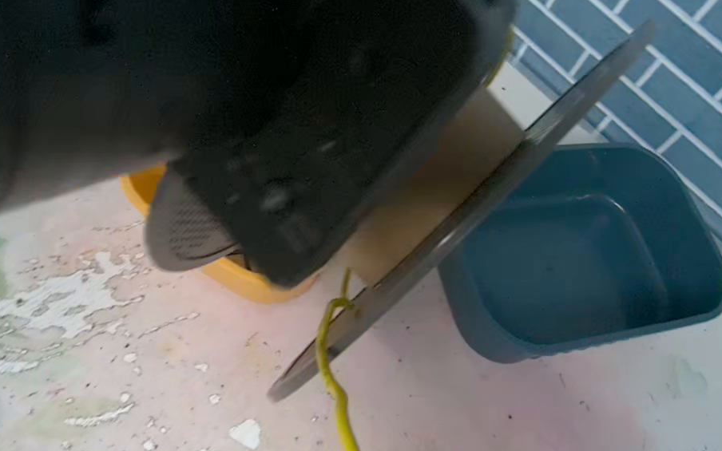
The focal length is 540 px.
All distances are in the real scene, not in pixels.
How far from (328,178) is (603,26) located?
0.563m

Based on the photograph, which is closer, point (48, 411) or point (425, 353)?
point (48, 411)

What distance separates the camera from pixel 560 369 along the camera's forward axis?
1.456ft

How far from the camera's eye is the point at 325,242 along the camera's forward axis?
10.2 cm

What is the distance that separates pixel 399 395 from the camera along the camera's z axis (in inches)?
15.88

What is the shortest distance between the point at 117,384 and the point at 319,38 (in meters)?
0.342

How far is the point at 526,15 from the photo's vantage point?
615 millimetres

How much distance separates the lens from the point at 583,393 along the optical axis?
17.27 inches

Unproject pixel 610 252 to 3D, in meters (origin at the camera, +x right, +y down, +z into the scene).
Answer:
(0.240, 0.025, 0.512)

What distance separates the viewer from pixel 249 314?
1.333 feet

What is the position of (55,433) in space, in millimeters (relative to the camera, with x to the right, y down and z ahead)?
(-193, 124, 342)

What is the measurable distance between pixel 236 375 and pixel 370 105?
332mm

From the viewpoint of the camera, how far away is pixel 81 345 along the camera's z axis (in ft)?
1.215

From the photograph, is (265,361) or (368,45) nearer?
(368,45)

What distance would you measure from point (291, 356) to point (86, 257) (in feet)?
0.542

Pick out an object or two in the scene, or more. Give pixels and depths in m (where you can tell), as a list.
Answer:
- empty blue bin (589, 258): 0.504 m
- yellow cable (346, 432)

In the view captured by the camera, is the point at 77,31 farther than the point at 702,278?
No

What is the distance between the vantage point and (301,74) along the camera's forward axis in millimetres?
92
